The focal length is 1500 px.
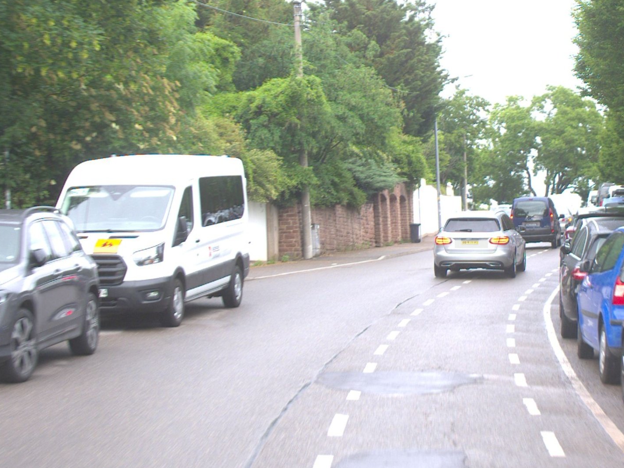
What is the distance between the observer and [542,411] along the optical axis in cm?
1198

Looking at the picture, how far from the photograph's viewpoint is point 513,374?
14.9 meters

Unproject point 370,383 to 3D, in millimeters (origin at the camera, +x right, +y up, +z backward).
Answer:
(550, -1404, -14126)

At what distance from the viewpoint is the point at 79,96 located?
93.1 feet

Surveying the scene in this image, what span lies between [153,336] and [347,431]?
9044 mm

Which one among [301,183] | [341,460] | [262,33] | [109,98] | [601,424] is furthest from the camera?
[262,33]

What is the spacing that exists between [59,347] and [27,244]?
1340 millimetres

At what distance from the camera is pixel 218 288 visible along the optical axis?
22769 mm

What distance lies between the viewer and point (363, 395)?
13114 millimetres

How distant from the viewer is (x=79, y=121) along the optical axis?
2856 centimetres

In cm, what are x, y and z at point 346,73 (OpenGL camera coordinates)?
(124, 568, -5350)

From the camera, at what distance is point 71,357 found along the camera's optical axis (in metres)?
17.0

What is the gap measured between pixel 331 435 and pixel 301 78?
3963 centimetres

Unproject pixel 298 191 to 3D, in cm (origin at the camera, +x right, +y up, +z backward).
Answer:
(-46, 138, -4955)

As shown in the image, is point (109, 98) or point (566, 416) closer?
point (566, 416)

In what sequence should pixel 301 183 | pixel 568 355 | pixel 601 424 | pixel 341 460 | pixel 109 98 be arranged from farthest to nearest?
pixel 301 183, pixel 109 98, pixel 568 355, pixel 601 424, pixel 341 460

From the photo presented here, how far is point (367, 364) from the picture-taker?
619 inches

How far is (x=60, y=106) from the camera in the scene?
28.4 m

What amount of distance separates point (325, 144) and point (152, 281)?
29217 millimetres

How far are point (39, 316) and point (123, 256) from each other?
6039mm

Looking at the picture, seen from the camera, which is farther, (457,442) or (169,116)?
(169,116)

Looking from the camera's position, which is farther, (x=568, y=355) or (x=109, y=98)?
(x=109, y=98)

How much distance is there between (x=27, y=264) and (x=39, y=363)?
3.81ft
